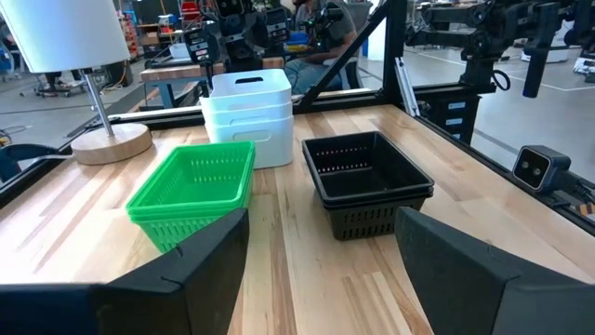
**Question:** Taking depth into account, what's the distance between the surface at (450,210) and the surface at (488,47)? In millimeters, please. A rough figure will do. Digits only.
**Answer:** 529

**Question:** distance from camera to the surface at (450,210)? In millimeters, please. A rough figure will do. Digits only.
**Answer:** 365

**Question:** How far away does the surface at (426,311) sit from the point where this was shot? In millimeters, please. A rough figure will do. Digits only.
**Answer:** 88

